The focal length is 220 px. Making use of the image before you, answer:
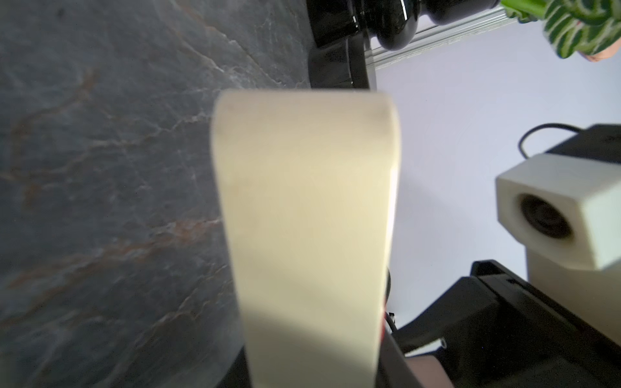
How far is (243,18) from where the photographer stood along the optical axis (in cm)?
14.3

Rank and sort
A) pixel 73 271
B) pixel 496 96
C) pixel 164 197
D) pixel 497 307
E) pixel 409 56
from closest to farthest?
pixel 73 271 → pixel 164 197 → pixel 497 307 → pixel 496 96 → pixel 409 56

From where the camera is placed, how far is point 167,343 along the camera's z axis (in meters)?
0.083

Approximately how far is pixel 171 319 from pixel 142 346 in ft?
0.035

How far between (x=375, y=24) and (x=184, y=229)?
261mm

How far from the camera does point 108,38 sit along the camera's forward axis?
3.04 inches

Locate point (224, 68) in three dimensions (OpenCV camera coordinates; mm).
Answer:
(-51, -66, 125)

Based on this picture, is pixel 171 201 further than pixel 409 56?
No

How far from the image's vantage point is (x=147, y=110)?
3.38 inches

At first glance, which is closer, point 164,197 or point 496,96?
point 164,197

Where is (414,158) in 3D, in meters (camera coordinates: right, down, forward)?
(0.266, -0.082, 0.575)

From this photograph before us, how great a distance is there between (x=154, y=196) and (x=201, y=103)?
50mm

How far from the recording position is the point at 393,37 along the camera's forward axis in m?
0.238

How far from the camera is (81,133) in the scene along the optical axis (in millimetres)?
68

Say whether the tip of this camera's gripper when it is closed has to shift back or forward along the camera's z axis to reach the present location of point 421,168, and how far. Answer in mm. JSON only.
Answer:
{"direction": "forward", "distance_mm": 475}

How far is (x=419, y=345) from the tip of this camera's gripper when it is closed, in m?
0.058

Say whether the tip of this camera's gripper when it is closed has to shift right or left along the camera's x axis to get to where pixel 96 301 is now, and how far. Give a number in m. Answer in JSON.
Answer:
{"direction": "left", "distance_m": 0.068}

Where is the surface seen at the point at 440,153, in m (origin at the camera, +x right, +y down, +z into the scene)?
(0.325, -0.090, 0.558)

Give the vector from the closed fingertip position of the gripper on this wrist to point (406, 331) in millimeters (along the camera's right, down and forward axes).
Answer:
(47, 15, 14)

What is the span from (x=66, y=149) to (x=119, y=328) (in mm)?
56

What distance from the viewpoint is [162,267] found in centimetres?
8.4

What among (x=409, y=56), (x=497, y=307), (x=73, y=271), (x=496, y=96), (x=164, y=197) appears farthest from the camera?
(x=409, y=56)

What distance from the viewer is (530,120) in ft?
1.642

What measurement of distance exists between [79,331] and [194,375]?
1.81 inches

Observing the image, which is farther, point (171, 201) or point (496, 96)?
point (496, 96)

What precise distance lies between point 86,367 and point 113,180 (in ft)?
0.176

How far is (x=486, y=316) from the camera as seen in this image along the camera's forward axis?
0.355ft
